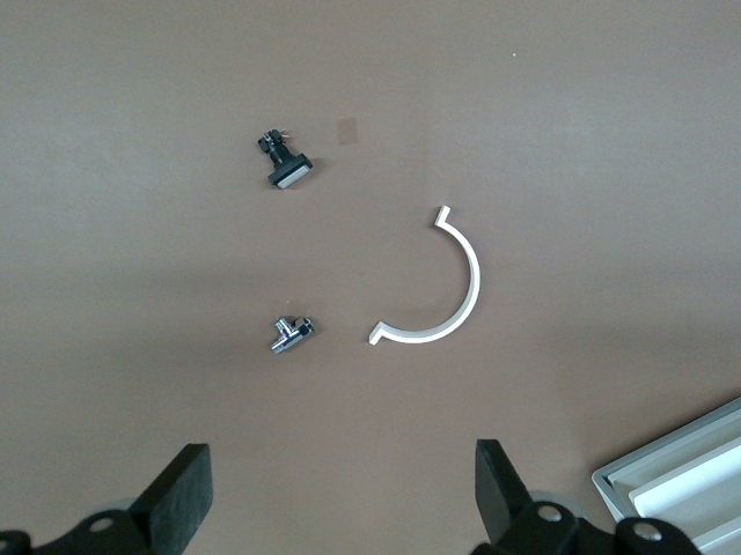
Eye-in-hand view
[request] In the photo, does the white curved strip appear to the left of the hand?
[reply] No
[request] How far forward must the end effector still travel before its fingertips draw even with the white curved strip, in centimeters? Number only.
[reply] 40.6
